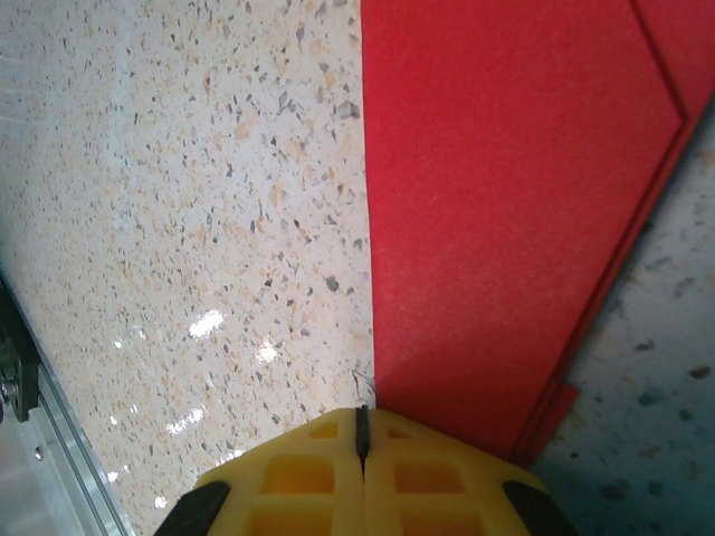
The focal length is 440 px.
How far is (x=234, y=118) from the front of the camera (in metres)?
0.113

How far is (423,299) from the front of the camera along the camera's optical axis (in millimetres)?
77

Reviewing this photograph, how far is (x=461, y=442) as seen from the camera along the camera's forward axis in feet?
0.247

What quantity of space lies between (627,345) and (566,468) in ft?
0.075

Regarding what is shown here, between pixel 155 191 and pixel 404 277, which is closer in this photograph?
pixel 404 277

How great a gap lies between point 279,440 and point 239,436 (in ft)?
0.215

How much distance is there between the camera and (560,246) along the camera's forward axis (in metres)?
0.060

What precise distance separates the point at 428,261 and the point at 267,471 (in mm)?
42

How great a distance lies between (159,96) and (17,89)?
167 millimetres

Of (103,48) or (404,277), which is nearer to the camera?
(404,277)

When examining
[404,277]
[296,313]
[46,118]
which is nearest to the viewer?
[404,277]

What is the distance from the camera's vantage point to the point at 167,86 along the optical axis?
0.134 m

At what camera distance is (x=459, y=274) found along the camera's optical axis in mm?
71

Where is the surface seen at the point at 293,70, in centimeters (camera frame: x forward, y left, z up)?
(9.7, 1.5, 4.5)

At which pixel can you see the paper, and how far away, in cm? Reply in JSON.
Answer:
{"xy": [503, 201], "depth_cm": 6.4}

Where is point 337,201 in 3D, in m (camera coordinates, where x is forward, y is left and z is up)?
(0.094, 0.005, 0.015)

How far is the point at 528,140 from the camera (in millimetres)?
60

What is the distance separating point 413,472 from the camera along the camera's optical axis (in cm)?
7.1
